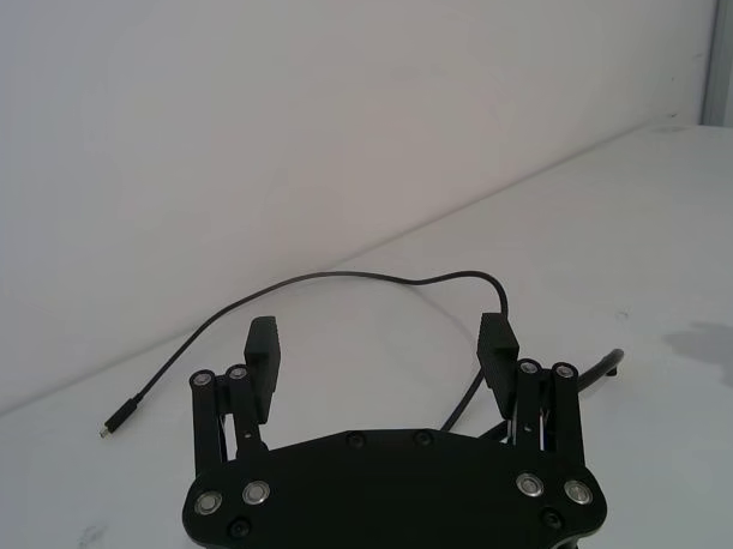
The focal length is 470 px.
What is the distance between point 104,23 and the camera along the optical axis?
34.2 centimetres

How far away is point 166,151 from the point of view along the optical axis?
0.394m

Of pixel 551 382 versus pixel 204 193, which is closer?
pixel 551 382

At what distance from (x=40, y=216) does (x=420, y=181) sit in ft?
1.244

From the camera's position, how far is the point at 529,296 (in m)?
0.403

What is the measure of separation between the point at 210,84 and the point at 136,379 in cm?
25.3

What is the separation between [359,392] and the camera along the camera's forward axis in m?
0.340

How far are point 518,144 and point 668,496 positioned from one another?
1.565 ft

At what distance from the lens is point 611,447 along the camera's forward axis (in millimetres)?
265

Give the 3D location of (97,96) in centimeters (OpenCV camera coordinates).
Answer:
(-20.4, -13.5, 35.4)

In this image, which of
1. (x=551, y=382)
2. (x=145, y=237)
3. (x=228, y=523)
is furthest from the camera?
(x=145, y=237)

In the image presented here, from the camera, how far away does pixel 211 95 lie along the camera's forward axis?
1.303 ft

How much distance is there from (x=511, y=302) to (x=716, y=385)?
15.3 cm

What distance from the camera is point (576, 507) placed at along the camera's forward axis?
0.339 feet

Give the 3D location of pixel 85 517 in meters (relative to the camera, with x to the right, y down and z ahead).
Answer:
(-0.167, 0.145, 0.280)

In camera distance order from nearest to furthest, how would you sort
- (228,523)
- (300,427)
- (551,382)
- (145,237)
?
(228,523) < (551,382) < (300,427) < (145,237)

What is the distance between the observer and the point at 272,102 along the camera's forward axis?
430 millimetres

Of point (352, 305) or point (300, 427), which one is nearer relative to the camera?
point (300, 427)

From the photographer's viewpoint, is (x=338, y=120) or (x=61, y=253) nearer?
(x=61, y=253)

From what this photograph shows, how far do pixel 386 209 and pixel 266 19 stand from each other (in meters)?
0.232

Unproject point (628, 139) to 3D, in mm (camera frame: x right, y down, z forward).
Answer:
(372, -192, 665)

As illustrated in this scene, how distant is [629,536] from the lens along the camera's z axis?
22.3 centimetres

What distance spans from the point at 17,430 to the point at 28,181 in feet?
0.615
